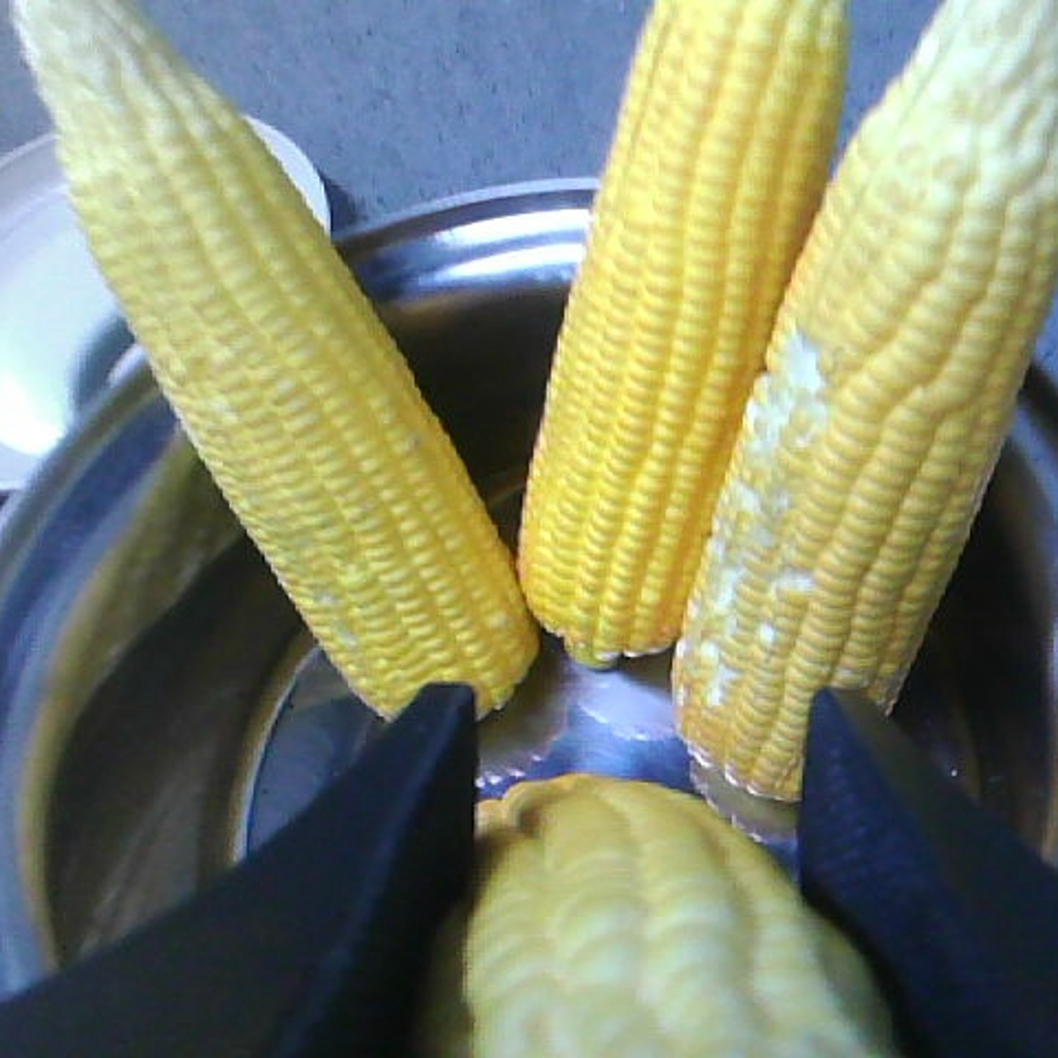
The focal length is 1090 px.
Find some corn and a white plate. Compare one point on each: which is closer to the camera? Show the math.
Corn: at (287, 384), depth ≈ 22.3 cm
White plate: at (38, 340), depth ≈ 45.3 cm
Compare the depths: 22.3 < 45.3
Closer: corn
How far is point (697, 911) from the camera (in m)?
0.09
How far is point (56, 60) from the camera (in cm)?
20.2
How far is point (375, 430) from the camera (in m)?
0.23
